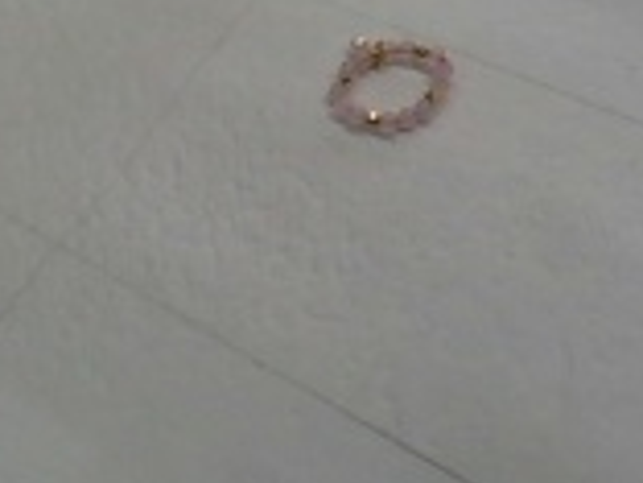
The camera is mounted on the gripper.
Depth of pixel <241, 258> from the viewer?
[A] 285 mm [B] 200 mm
B

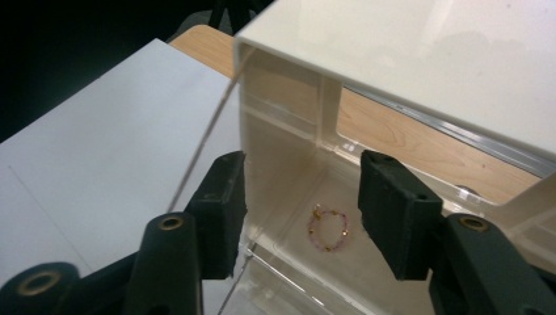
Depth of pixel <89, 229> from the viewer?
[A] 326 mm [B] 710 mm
A

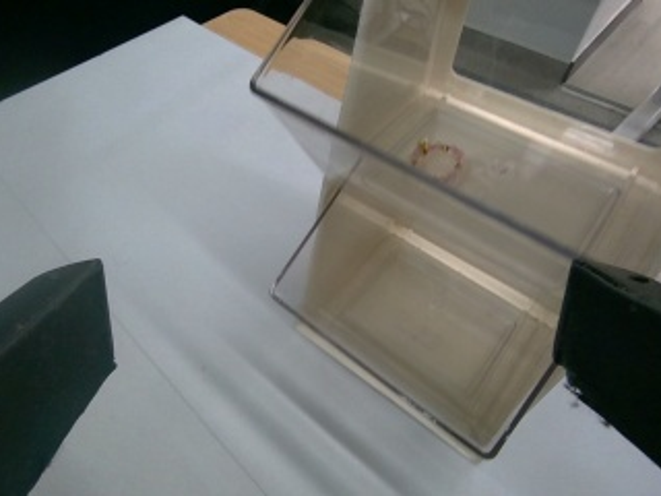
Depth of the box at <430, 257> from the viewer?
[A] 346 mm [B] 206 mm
A

